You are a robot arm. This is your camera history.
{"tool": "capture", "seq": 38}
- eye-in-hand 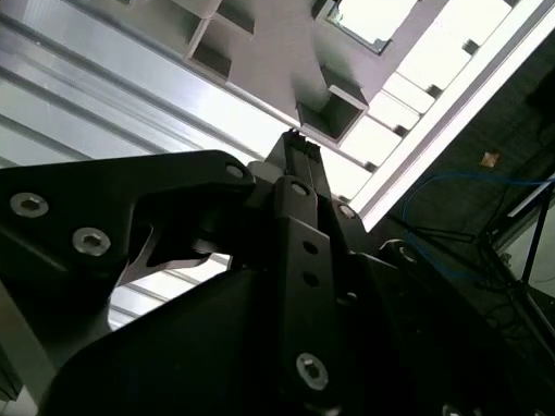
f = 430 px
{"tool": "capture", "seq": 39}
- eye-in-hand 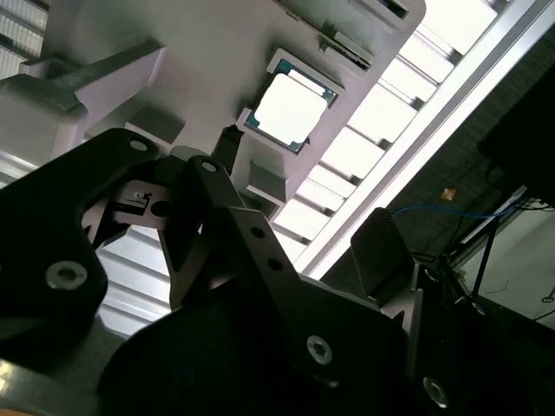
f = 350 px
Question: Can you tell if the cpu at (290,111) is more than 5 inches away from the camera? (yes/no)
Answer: Yes

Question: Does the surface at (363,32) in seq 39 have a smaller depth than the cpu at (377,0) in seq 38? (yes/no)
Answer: Yes

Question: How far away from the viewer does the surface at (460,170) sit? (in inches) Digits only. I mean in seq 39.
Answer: 47

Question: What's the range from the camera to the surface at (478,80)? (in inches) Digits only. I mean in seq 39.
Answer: 10

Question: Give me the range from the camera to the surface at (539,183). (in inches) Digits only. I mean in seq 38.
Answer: 43

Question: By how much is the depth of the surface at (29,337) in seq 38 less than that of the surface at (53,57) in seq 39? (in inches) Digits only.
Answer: 7

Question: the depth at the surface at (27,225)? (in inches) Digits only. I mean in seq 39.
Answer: 3

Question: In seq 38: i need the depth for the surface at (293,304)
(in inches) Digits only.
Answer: 3

